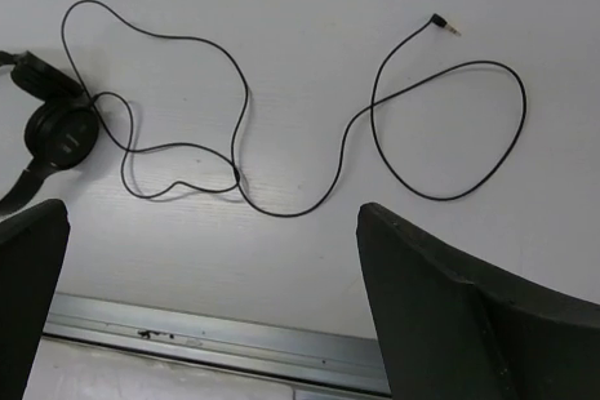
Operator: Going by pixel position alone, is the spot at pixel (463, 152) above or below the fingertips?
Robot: Above.
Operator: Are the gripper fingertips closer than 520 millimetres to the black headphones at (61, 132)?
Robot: Yes.
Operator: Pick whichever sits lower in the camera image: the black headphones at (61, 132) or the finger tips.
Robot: The finger tips.
